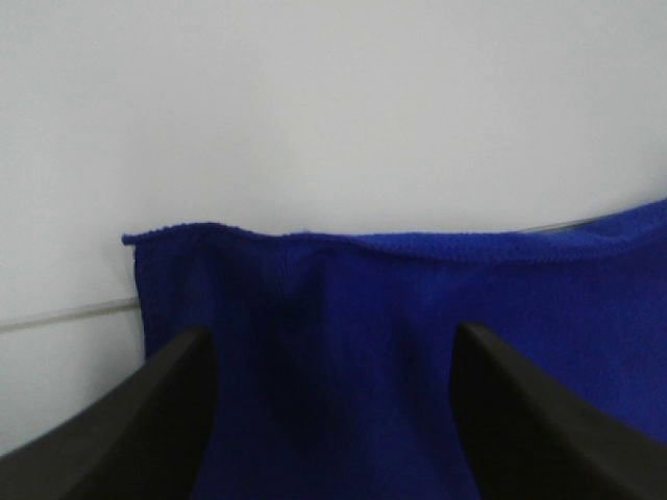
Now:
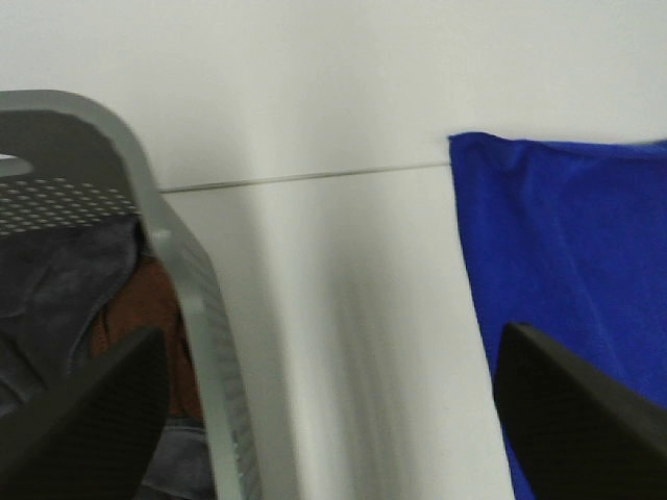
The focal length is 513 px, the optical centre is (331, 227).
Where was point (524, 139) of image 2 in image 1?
[306, 232]
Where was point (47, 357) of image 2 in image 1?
out of view
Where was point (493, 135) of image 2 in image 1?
[235, 229]
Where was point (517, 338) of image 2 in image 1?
on the gripper
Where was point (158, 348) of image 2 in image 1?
on the gripper
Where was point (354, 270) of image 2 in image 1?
out of view
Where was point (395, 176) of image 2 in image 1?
out of view
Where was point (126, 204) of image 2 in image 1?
out of view
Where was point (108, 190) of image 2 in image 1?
out of view
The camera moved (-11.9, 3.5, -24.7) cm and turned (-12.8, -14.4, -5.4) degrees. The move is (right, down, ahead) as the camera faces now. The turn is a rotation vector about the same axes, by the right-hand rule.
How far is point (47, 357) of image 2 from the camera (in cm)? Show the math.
Same point in image 1: out of view, so can't triangulate
Depth: about 33.2 cm
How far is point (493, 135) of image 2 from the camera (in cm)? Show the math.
Same point in image 1: (235, 229)
Lens distortion: small
Without the rotation = (235, 229) rotated by (12.8, 14.4, 5.4) degrees = (370, 110)
Parallax in x = 370 - 493 = -123 px
Pixels from centre = 370 - 331 = 39 px
Depth = (focal length * move right - pixels from centre * move ahead) / parallax = (513 * (-11.9) - 39 * (-24.7)) / (-123) = (-6104.7 - (-963.3)) / (-123) = -5141.4 / (-123) = 41.8 cm
